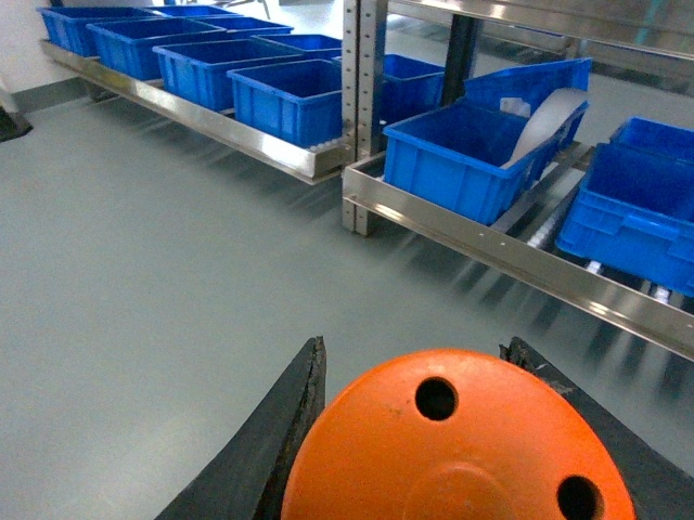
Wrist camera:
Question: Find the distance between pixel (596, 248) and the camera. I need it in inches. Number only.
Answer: 39.4

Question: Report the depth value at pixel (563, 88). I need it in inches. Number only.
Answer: 50.0

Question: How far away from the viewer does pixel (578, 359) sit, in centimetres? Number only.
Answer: 122.0

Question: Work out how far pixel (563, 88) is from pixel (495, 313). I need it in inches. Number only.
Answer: 27.6

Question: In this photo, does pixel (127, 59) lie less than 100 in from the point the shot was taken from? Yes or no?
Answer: yes

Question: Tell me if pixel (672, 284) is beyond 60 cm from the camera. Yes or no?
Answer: yes

